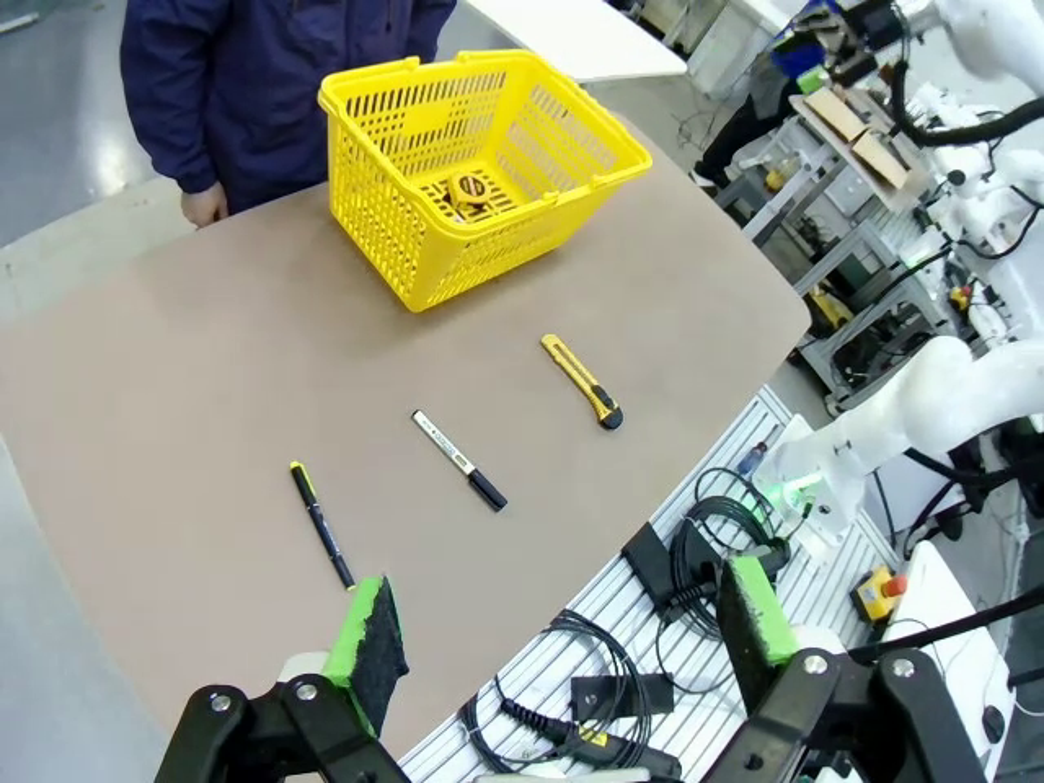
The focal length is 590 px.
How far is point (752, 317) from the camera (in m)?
0.96
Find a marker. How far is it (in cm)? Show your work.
Location: (477, 480)
Edges: (414, 412), (503, 508)
Apparent size = sqrt((503 - 414)^2 + (508 - 412)^2) = 131 px
True size: about 13.7 cm
Distance from the camera = focal length * true size / apparent size = 590 * 13.7 / 131 = 61.7 cm
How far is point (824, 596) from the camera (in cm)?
92.8
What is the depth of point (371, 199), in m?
0.60
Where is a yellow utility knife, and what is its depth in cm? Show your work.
Location: (610, 416)
Edges: (551, 335), (617, 426)
Apparent size = sqrt((617 - 551)^2 + (426 - 335)^2) = 112 px
True size: about 14.1 cm
Distance from the camera = focal length * true size / apparent size = 590 * 14.1 / 112 = 74.3 cm
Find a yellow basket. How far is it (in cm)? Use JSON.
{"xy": [498, 118], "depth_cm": 79.6}
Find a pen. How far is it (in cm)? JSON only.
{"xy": [299, 472], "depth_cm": 53.7}
